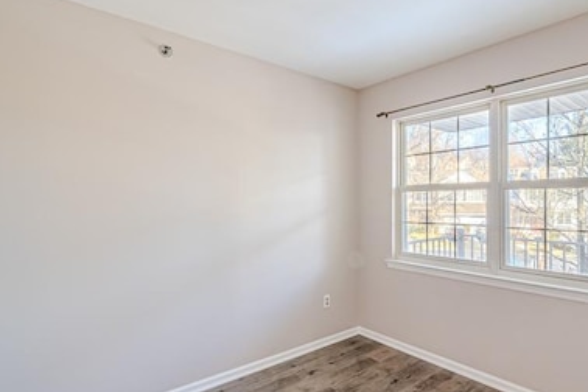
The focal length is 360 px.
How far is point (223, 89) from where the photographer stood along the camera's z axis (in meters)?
2.82

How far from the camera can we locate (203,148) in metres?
2.73

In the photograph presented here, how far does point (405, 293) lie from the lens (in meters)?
3.15

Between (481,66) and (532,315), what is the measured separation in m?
1.85

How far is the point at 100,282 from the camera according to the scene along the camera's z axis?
2.34m

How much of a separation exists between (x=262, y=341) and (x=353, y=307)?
1.11 meters

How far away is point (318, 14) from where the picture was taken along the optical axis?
227 cm

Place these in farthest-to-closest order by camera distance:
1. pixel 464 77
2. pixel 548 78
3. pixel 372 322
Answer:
pixel 372 322 > pixel 464 77 > pixel 548 78

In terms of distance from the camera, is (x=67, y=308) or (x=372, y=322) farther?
(x=372, y=322)

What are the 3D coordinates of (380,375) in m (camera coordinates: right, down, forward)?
(0.71, 1.41, 2.70)

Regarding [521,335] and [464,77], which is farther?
[464,77]

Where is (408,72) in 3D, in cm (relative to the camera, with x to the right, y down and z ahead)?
(108, -113, 316)

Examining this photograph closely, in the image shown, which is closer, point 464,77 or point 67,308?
point 67,308

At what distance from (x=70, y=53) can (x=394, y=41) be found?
2072mm

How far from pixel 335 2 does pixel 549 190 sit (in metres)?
1.87

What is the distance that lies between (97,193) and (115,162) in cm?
22

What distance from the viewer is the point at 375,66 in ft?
10.0

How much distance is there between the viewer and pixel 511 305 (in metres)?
2.35

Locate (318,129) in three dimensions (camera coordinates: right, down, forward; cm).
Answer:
(27, -62, 337)

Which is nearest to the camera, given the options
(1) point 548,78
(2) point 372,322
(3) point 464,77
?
(1) point 548,78

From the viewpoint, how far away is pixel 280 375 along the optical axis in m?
2.81

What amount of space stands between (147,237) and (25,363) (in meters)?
0.89

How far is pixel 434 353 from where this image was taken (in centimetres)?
285
